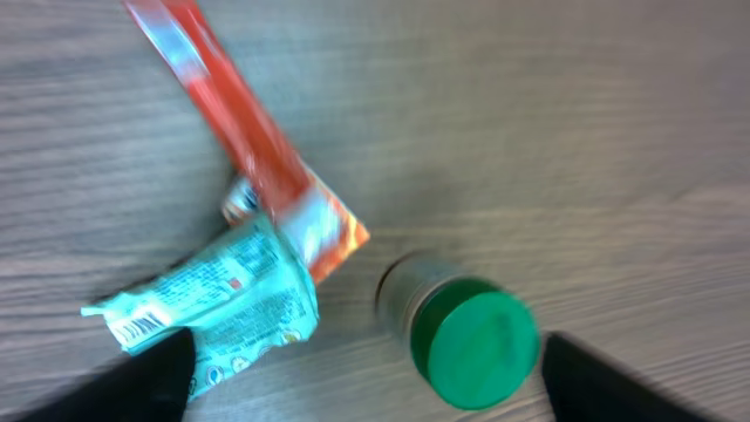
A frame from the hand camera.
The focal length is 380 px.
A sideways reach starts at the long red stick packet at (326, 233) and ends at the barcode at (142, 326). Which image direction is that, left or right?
Left.

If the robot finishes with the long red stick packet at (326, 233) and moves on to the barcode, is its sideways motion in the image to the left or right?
Left.

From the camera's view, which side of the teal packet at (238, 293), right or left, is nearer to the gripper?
Right.

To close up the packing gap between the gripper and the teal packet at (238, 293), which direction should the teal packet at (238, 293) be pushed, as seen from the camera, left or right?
Right.

